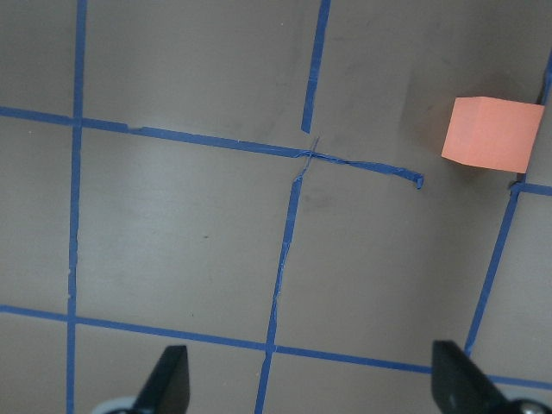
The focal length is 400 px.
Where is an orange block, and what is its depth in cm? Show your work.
Pixel: (491, 133)
Endpoints: (486, 168), (497, 98)
Apparent size = √((497 - 486)² + (168 - 98)²) = 71 px
True size ≈ 6.3 cm
Distance from the camera = focal length × true size / apparent size = 400 × 6.3 / 71 = 35.5 cm
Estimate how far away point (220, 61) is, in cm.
41.0
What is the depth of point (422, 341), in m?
0.482
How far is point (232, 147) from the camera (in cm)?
43.1
